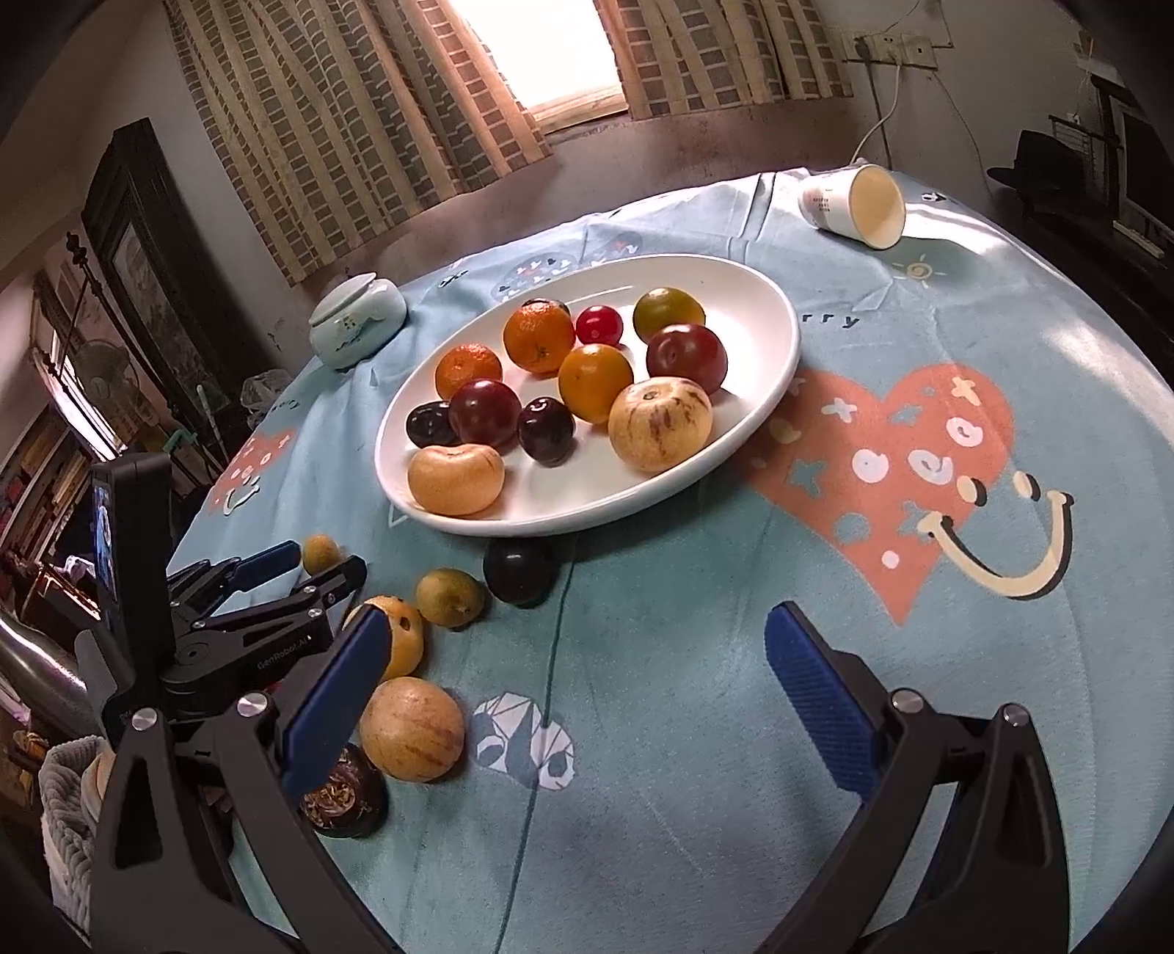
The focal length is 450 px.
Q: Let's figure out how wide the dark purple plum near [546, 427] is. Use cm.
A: 2.7
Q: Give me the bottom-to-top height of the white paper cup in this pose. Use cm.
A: 6.0
